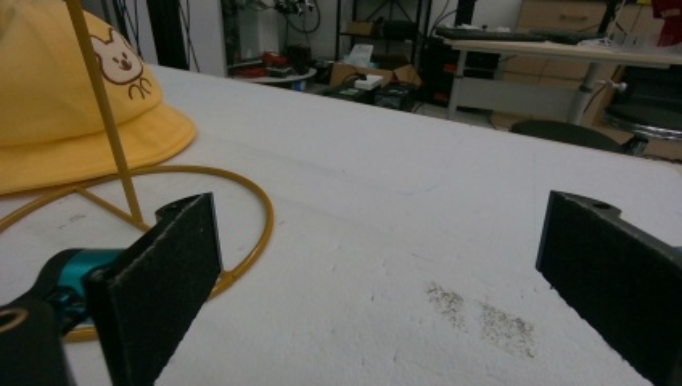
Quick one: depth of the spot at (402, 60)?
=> 273.5 cm
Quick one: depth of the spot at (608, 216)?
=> 7.6 cm
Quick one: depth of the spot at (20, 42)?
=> 23.3 cm
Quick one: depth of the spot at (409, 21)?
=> 277.0 cm
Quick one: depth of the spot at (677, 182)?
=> 30.5 cm
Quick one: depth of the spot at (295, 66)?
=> 247.4 cm
